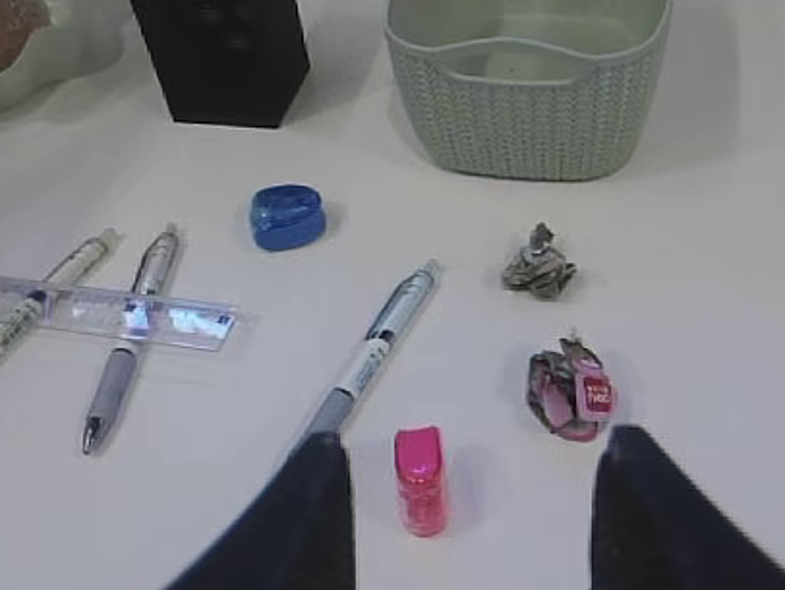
If the pink sharpener at [422, 476] were nudged slightly to the right from the camera's view, would the pink sharpener at [422, 476] and the blue sharpener at [290, 213] end up further apart or closer together?
Answer:
Further apart.
When handing tools across in bottom-to-top image order, which of the blue sharpener at [290, 213] or the pink sharpener at [422, 476] passes over last?
Answer:
The blue sharpener.
If this image were shown on a transparent display and viewed from its front, is the pink sharpener at [422, 476] to the right or left of the blue sharpener at [290, 213]?
Answer:
Right.
Of the right or left border of the picture, which does the basket at [528, 103] sit nearer to?
Answer:
Right.
